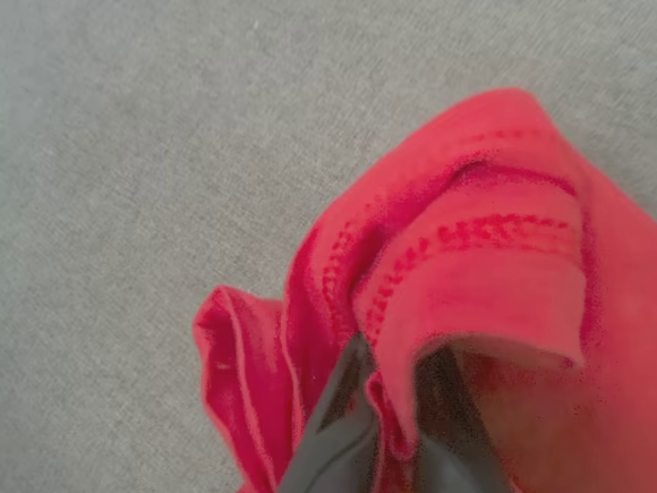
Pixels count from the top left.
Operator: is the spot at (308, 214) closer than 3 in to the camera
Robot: nope
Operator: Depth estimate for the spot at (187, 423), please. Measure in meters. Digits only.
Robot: 0.204
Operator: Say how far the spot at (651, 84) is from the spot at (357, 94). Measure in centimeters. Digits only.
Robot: 10.5
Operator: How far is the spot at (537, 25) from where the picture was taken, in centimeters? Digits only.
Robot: 19.7
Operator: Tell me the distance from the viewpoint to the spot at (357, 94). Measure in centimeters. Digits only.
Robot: 21.5
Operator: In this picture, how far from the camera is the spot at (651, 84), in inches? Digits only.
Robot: 6.9
